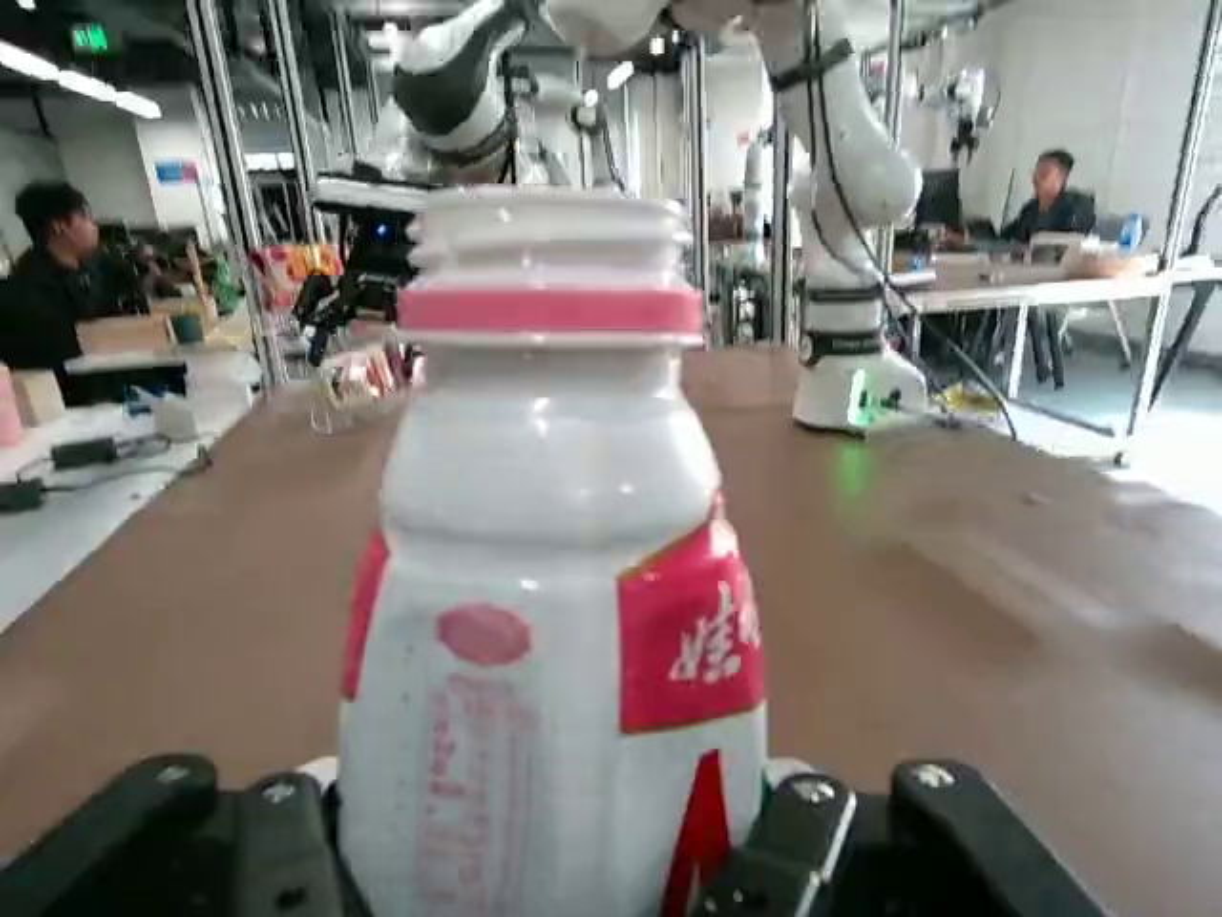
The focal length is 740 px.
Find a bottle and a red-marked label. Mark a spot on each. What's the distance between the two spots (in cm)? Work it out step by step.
Bottle: pixel (554, 715), depth ~ 8.3 cm
Red-marked label: pixel (690, 619), depth ~ 8.7 cm
Gap across the image ~ 1.8 cm
Depth gap = 8.7 - 8.3 = 0.4 cm
Straight-line distance = sqrt(gap across the image**2 + depth gap**2) = sqrt(1.8**2 + 0.4**2) = 1.8 cm
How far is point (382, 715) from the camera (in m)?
0.09
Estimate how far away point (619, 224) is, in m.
0.09
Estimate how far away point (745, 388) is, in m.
1.38
